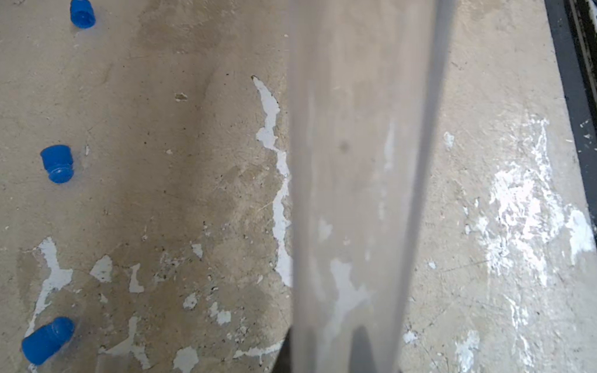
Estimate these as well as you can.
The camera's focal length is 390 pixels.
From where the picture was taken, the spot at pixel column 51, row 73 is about thirty-one centimetres away.
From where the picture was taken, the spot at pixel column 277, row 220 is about twenty-four centimetres away.
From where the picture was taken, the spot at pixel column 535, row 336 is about twenty centimetres away.
